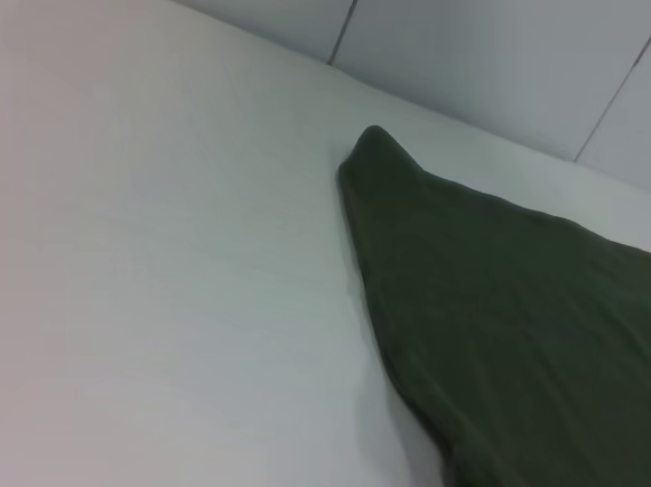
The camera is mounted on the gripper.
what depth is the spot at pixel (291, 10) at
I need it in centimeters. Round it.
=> 87 cm
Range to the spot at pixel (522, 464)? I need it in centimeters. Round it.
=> 31 cm
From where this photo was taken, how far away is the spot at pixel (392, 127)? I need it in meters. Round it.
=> 0.76 m
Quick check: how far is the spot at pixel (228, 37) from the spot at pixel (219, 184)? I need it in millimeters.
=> 422 mm
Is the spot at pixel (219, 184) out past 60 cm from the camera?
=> no
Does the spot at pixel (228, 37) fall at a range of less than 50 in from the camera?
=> yes
